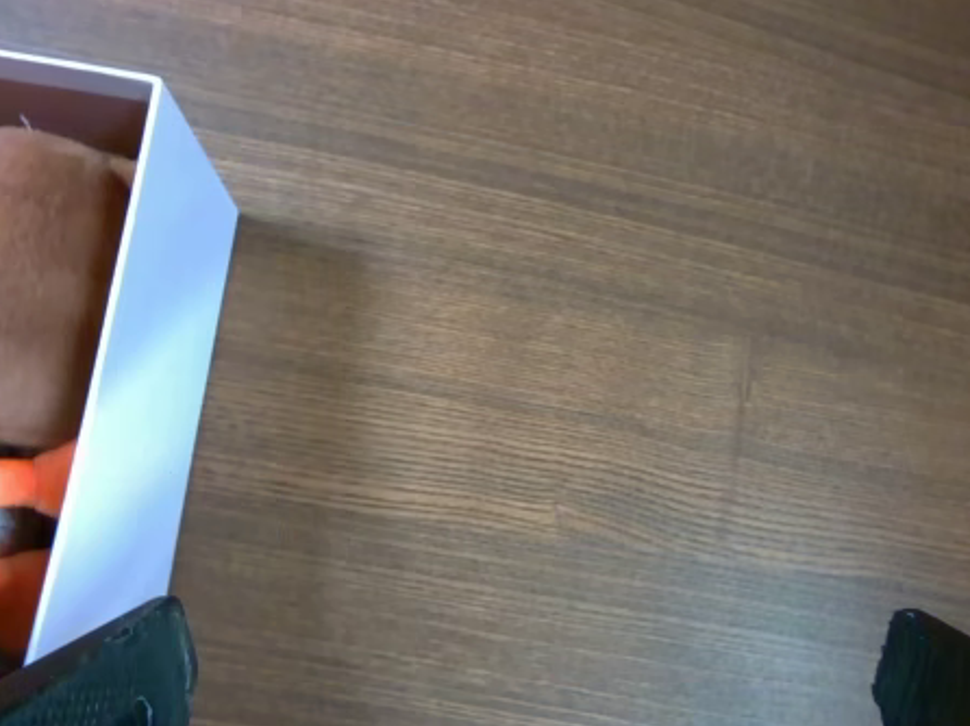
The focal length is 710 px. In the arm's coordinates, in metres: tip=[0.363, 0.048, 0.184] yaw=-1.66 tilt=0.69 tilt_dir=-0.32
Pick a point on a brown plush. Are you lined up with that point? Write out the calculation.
Brown plush: at (5, 238)
Spot straight below the gripper: (458, 578)
Error right in the picture ~ -0.139 m
Error up in the picture ~ 0.098 m
Picture right, in the arm's axes = (cos(yaw), sin(yaw)) = (cos(-1.66), sin(-1.66)) = (-0.089, -0.996)
Picture up, in the arm's axes = (-sin(yaw), cos(yaw)) = (0.996, -0.089)
Move = error right * picture right + error up * picture up = -0.139 * (-0.089, -0.996) + 0.098 * (0.996, -0.089) = (0.110, 0.130) m
Goal = tip + move = (0.363, 0.048) + (0.110, 0.130) = (0.473, 0.178) m
Length of the move = sqrt(0.110**2 + 0.130**2) = 0.170 m
Lined up (within 0.02 m)? 0.170 >= 0.02, so no
